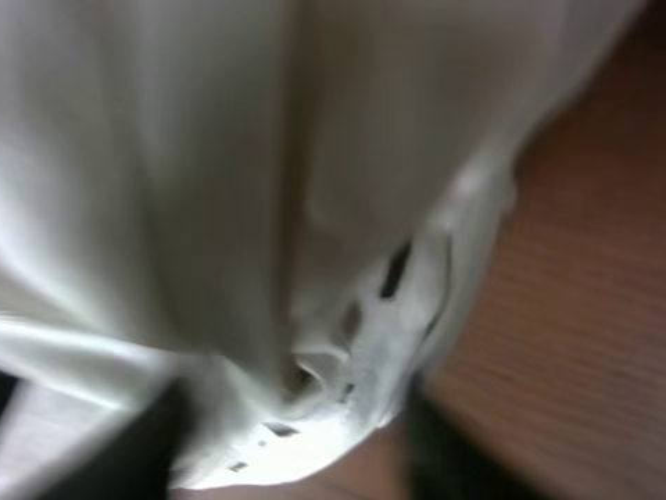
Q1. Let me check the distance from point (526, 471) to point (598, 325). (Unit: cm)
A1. approx 8.0 cm

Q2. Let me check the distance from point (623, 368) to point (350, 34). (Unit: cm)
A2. approx 13.3 cm

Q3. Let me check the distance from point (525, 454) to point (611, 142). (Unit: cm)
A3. approx 12.7 cm

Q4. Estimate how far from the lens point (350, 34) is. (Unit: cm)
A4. Estimated at 10.3 cm.

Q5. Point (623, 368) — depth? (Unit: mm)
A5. Maybe 152 mm.

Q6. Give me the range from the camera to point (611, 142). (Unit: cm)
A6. Somewhere near 11.3 cm.

